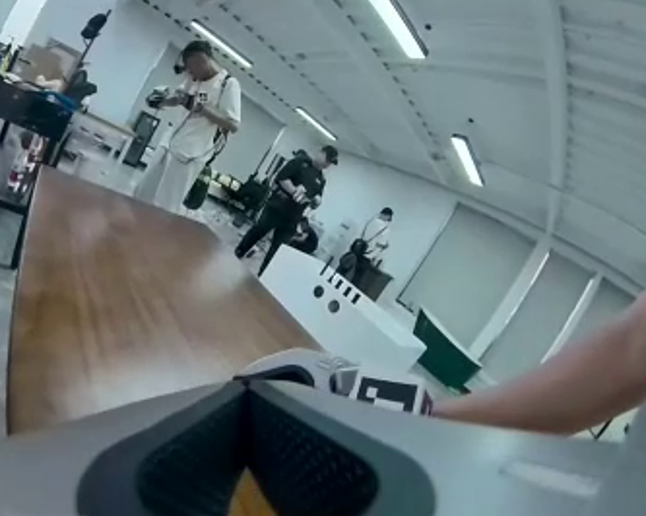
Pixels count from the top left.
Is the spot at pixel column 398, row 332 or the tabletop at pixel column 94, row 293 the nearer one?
The tabletop at pixel column 94, row 293, it seems.
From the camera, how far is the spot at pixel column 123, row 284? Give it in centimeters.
Close to 39.0 centimeters.
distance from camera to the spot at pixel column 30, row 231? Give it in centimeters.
About 30.5 centimeters from the camera.
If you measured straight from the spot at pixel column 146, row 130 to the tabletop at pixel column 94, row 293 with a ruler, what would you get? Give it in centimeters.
530.5 centimeters
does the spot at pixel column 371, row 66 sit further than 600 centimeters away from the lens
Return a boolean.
False
